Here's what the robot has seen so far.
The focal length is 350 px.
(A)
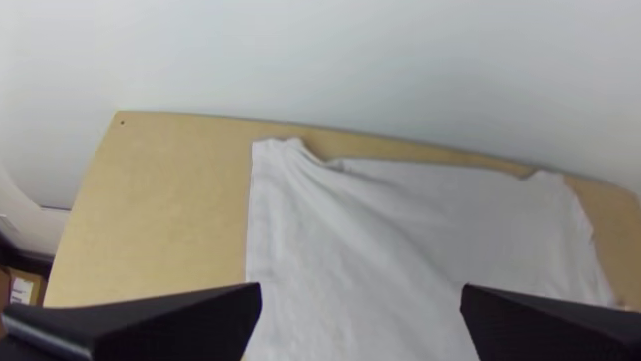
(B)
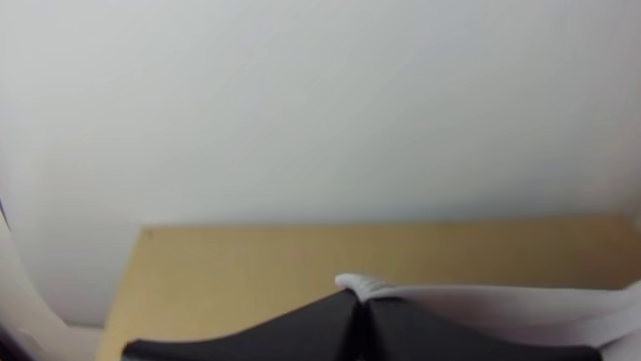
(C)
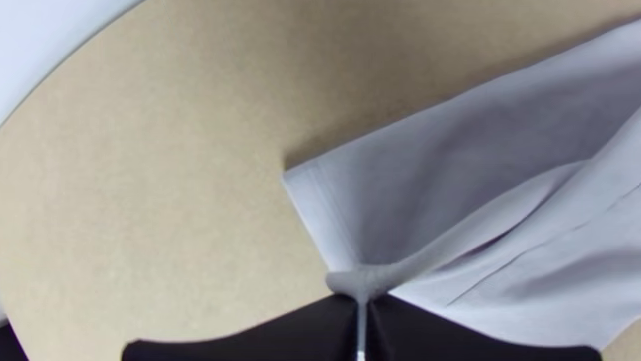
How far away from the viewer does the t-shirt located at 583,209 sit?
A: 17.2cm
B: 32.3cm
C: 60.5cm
A: 17.2cm

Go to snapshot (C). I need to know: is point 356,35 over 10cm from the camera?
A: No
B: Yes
B: Yes

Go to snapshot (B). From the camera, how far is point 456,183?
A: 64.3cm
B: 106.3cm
A: 64.3cm

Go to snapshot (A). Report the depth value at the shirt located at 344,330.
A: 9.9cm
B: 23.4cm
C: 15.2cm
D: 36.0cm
D: 36.0cm

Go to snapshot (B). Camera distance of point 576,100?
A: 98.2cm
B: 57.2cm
B: 57.2cm

